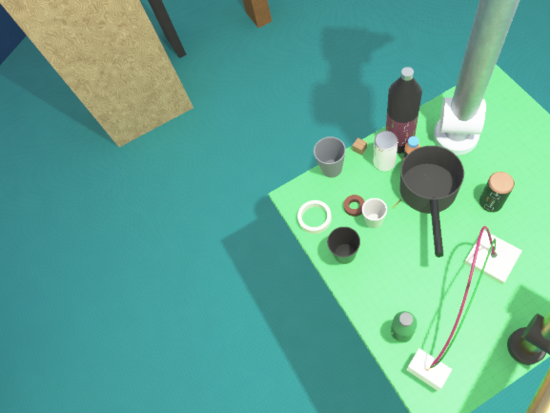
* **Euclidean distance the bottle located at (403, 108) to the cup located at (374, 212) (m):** 0.3
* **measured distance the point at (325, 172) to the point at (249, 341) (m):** 1.1
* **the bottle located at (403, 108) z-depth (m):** 1.3
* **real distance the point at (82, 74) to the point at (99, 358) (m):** 1.3
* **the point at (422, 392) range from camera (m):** 1.2
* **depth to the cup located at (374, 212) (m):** 1.4
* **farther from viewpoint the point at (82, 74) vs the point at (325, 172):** point at (82, 74)
